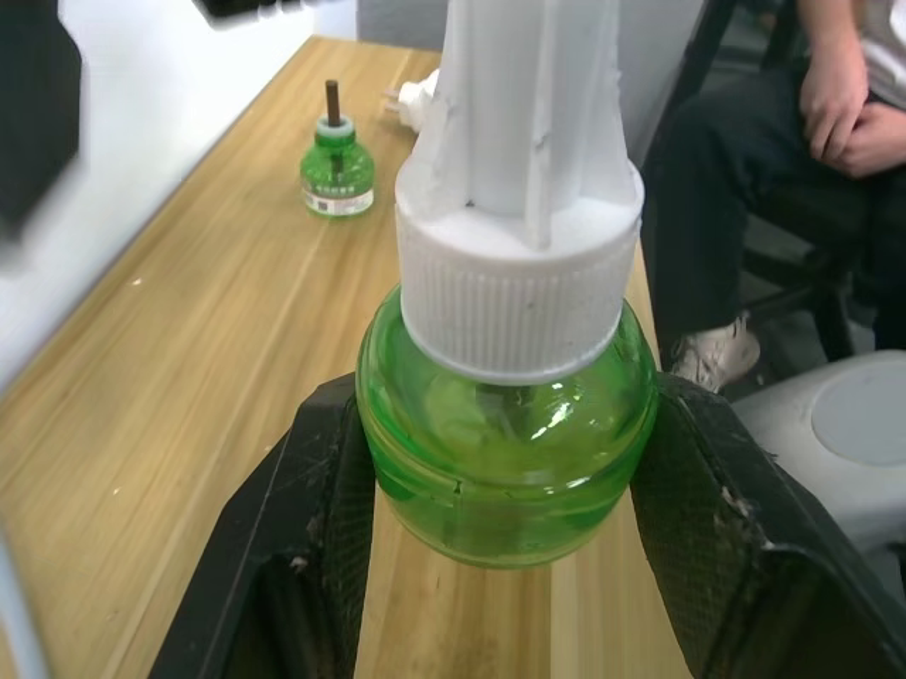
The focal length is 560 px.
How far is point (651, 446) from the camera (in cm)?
7.8
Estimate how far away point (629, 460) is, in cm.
7.4
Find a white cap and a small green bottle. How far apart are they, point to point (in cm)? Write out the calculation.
White cap: at (520, 191), depth ≈ 5.6 cm
Small green bottle: at (337, 166), depth ≈ 30.4 cm
Offset across the image ≈ 10.5 cm
Depth offset = 30.4 - 5.6 = 24.8 cm
Straight-line distance = sqrt(offset across the image^2 + depth offset^2) = sqrt(10.5^2 + 24.8^2) = 26.9 cm
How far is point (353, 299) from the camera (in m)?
0.271
